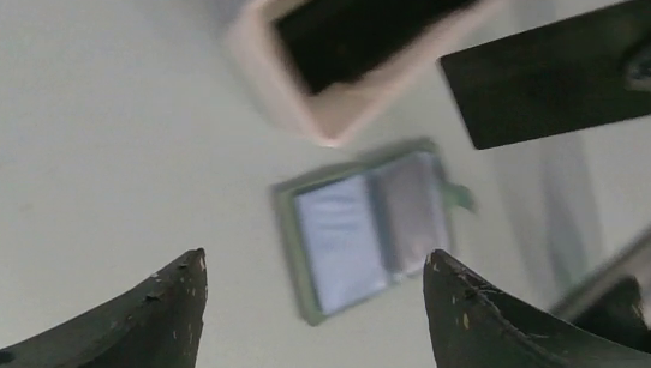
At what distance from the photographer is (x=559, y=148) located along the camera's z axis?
1.778 feet

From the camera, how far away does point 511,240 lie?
50.4cm

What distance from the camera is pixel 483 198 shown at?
0.481 m

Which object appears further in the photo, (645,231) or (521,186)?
(645,231)

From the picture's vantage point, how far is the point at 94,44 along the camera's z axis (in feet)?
0.984

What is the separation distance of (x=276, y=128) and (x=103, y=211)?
0.417 ft

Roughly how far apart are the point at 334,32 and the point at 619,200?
1.421ft

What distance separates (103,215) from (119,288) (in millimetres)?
46

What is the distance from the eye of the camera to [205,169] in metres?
0.338

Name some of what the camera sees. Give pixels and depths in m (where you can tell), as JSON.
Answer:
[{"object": "long white tray", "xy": [287, 73]}, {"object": "flat black credit card", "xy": [557, 67], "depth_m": 0.207}]

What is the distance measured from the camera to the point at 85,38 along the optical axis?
11.71 inches

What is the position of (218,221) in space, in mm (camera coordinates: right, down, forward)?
(-72, 25, 343)

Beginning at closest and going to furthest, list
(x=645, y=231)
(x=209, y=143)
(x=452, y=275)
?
(x=452, y=275) < (x=209, y=143) < (x=645, y=231)

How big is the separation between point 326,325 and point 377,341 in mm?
54

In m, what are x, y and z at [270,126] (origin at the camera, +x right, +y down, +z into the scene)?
(-0.038, -0.040, 0.363)

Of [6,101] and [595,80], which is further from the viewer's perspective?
[6,101]

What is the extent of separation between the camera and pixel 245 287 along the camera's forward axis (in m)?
0.355

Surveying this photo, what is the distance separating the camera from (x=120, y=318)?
0.092 m
